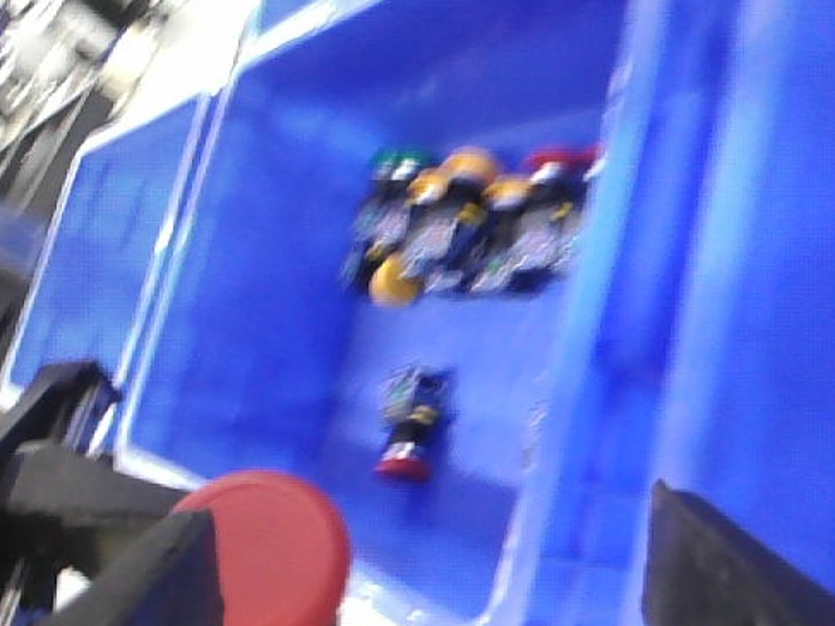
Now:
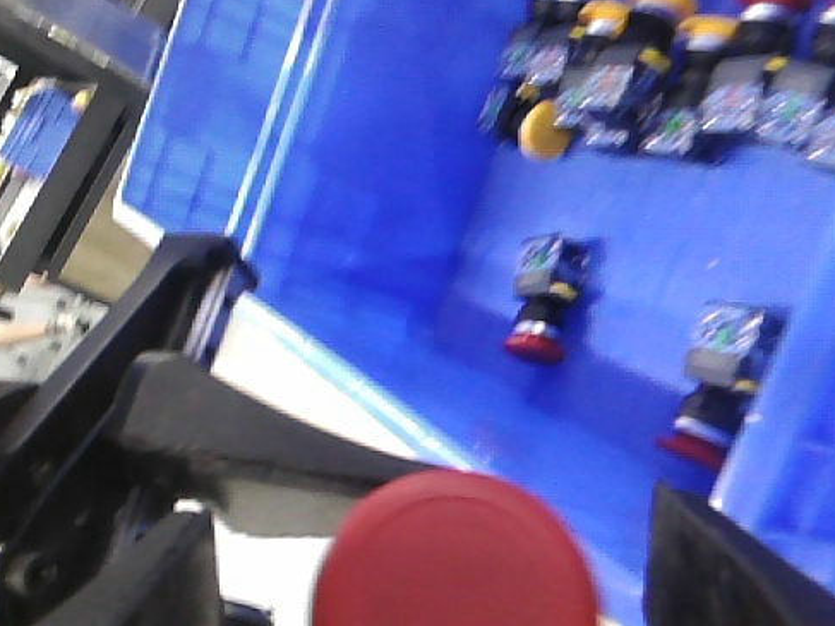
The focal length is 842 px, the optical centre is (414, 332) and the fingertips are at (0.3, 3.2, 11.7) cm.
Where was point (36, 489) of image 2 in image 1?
out of view
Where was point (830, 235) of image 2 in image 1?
[568, 321]
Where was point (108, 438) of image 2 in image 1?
out of view
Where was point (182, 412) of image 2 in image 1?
[56, 483]
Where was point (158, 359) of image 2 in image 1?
[36, 447]
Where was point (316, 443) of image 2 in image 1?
[164, 494]
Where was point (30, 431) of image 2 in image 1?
out of view
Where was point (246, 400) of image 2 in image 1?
[106, 471]
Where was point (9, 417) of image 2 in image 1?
out of view
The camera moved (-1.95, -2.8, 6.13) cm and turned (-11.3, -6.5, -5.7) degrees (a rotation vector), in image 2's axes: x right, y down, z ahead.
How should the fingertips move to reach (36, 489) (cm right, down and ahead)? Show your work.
In image 1: out of view, so can't triangulate
Depth by eye ~ 16.2 cm
Right of the camera = (x - centre x) * depth / focal length = (36 - 414) * 16.2 / 842 = -7.3 cm
Down from the camera = (y - centre y) * depth / focal length = (489 - 332) * 16.2 / 842 = 3.0 cm
From the fingertips = (right, down, depth) - fingertips = (-7.3, 3.0, 16.2) - (0.3, 3.2, 11.7) = (-7.6, -0.2, 4.5) cm
Between the fingers? no
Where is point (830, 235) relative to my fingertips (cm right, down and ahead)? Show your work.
In image 1: (568, 321)
Lens distortion: small
Without the rotation = (568, 321) rotated by (11.3, 6.5, 5.7) degrees = (683, 171)
Shift in x = 683 - 830 = -147 px
Pixels from centre = 683 - 414 = 269 px
Depth = (focal length * move right - pixels from centre * move ahead) / shift = (842 * (-1.95) - 269 * 6.13) / (-147) = (-1641.9 - 1648.97) / (-147) = -3290.87 / (-147) = 22.4 cm
Right of the camera = (x - centre x) * depth / focal length = (830 - 414) * 22.4 / 842 = 11.1 cm
Down from the camera = (y - centre y) * depth / focal length = (235 - 332) * 22.4 / 842 = -2.6 cm
From the fingertips = (right, down, depth) - fingertips = (11.1, -2.6, 22.4) - (0.3, 3.2, 11.7) = (10.8, -5.8, 10.7) cm
Between the fingers? no
